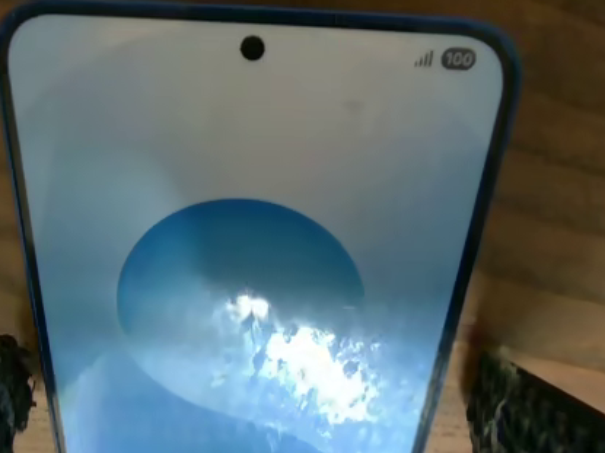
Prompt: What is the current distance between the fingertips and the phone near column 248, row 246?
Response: 3.4 centimeters

